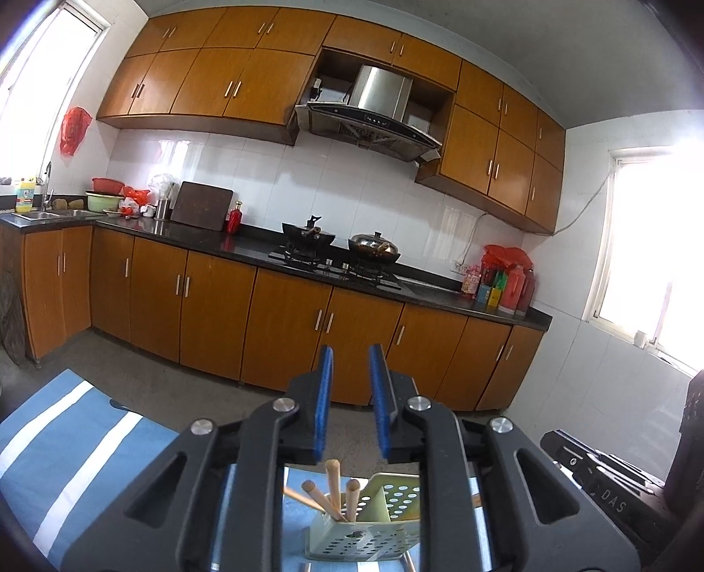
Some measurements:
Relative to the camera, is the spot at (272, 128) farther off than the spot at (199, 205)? No.
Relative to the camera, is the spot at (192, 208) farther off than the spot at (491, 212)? No.
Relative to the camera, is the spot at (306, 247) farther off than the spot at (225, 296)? Yes.
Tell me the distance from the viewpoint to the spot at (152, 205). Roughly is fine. The depth is 146 cm.
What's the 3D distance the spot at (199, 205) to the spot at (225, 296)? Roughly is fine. Approximately 78 cm.
